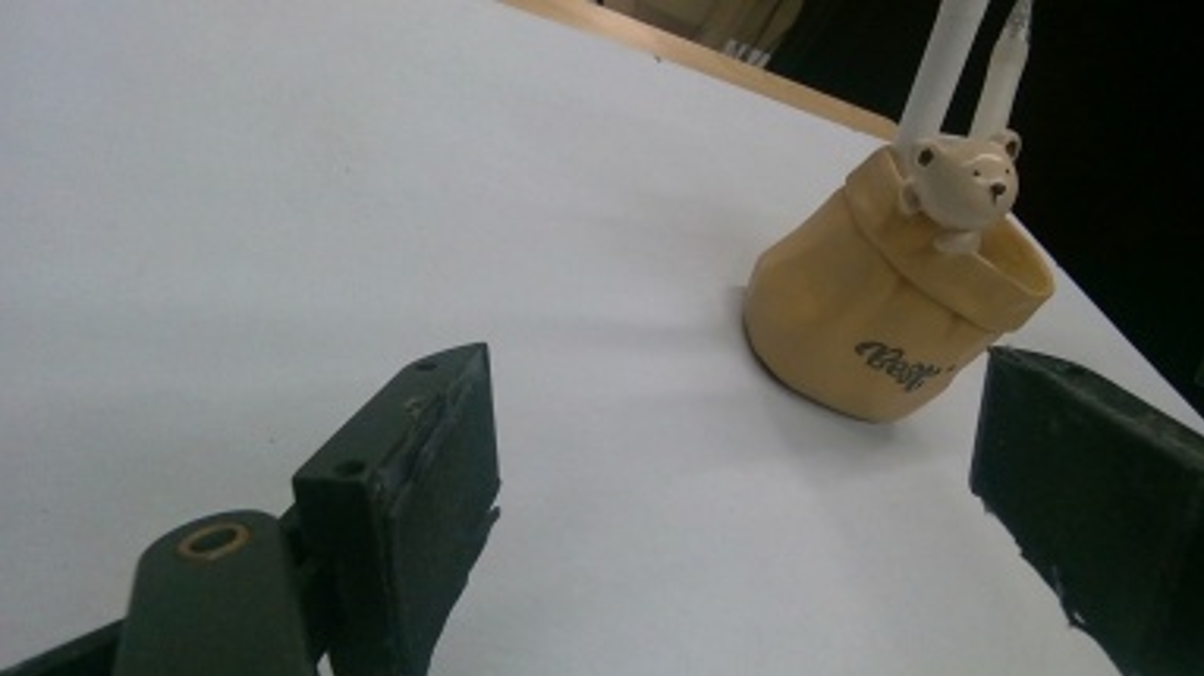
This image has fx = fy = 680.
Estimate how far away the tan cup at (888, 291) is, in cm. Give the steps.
True span ≈ 7.6 cm
Endpoints: (814, 211), (961, 370)
Span in pixels = √((961 - 814)² + (370 - 211)²) = 217 px
Depth = focal length · true span / span in pixels = 680 · 7.6 / 217 = 23.8 cm
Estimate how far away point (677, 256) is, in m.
0.267
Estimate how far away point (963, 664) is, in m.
0.202
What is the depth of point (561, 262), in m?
0.226
